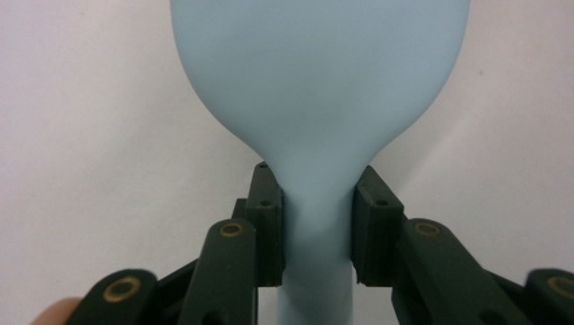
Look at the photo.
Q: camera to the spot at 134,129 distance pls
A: About 7 in
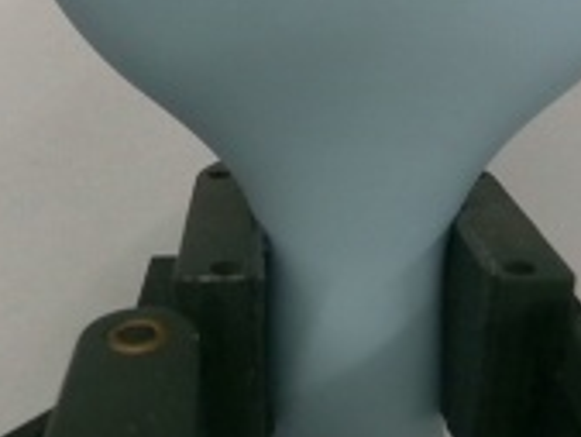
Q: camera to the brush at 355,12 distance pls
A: About 3 in
